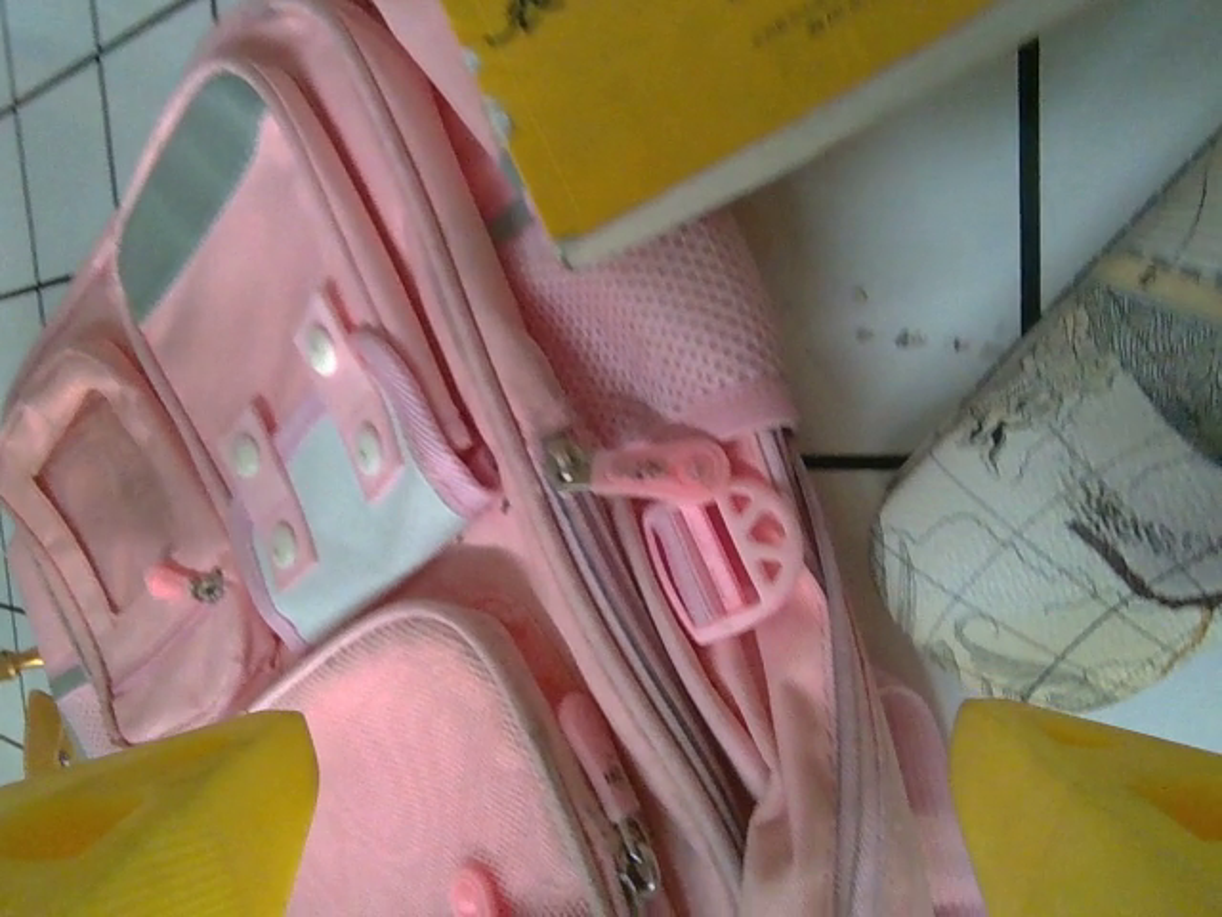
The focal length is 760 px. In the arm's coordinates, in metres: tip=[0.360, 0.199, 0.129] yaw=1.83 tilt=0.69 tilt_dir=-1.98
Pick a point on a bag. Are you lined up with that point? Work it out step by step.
Bag: at (380, 574)
Where the gripper would land, going straight down: (825, 610)
Gap right in the picture ~ -0.125 m
Gap up in the picture ~ -0.001 m
Picture right, in the arm's axes = (cos(yaw), sin(yaw)) = (cos(1.83), sin(1.83)) = (-0.256, 0.967)
Picture up, in the arm's axes = (-sin(yaw), cos(yaw)) = (-0.967, -0.256)
Move = gap right * picture right + gap up * picture up = -0.125 * (-0.256, 0.967) + (-0.001) * (-0.967, -0.256) = (0.033, -0.121) m
New position = tip + move = (0.360, 0.199) + (0.033, -0.121) = (0.393, 0.078) m
Distance to move = sqrt(0.033**2 + (-0.121)**2) = 0.125 m
Lined up (within 0.02 m)? 0.125 >= 0.02, so no
